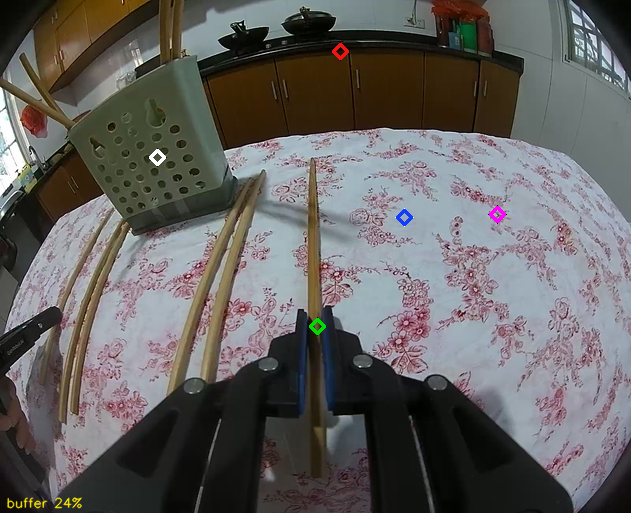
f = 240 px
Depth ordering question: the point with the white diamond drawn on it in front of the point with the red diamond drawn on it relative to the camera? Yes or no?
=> Yes
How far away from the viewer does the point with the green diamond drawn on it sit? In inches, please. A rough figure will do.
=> 5 inches
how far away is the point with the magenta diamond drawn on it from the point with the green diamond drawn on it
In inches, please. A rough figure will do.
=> 7 inches
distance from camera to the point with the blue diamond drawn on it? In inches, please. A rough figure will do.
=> 7 inches
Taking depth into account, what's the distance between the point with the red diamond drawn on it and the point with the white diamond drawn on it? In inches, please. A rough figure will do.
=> 47 inches
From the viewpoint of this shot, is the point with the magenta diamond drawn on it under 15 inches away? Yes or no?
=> Yes
